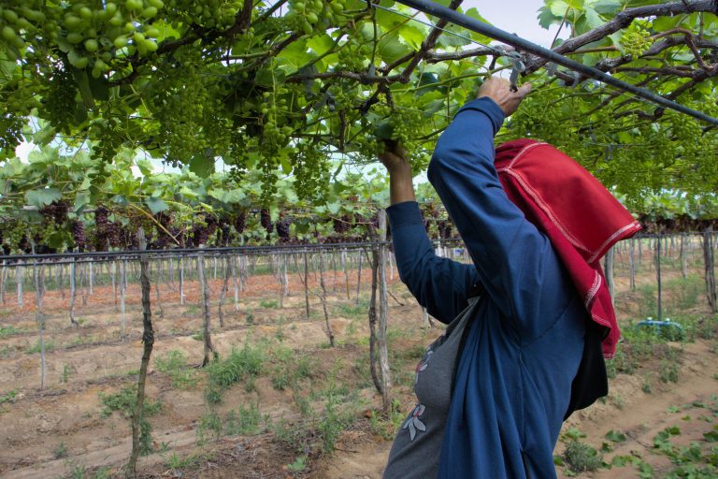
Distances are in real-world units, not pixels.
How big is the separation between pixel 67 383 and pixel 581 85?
863 centimetres

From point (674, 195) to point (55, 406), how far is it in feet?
52.2

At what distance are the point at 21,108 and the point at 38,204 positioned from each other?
4360mm

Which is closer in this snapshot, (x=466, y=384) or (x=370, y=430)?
(x=466, y=384)

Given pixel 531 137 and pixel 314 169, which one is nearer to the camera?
pixel 314 169

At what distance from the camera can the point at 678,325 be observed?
10211 millimetres

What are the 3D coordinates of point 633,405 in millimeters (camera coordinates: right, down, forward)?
(3700, 2237, 6996)

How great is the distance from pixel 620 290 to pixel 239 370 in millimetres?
16379

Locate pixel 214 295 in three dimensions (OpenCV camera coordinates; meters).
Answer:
(-5.51, 2.12, 19.80)

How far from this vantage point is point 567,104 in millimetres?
3230

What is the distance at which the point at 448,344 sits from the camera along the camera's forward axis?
1.50 m

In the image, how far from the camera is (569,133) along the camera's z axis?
311cm

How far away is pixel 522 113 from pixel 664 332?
9304 millimetres

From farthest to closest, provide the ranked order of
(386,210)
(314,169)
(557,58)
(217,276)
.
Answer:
(217,276) > (314,169) > (386,210) > (557,58)

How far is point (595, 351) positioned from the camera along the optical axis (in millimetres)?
1487

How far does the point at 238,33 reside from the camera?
1.45 meters

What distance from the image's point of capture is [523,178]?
4.70 ft

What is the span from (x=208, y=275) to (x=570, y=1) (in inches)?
1121

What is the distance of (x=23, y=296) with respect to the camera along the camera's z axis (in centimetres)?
2186

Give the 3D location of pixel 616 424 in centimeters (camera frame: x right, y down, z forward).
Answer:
(318, 228, 640)

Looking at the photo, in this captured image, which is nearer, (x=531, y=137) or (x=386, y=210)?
(x=386, y=210)

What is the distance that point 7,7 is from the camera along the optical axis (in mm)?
843

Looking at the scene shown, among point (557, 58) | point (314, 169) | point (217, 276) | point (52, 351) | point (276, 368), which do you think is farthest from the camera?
point (217, 276)
